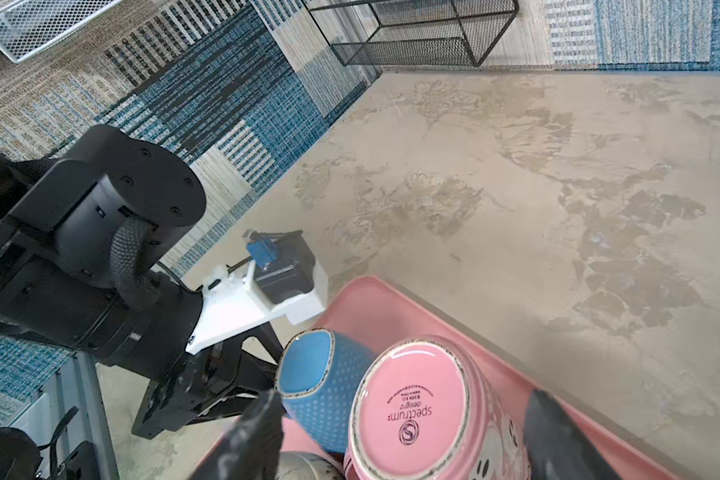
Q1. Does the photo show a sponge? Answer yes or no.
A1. No

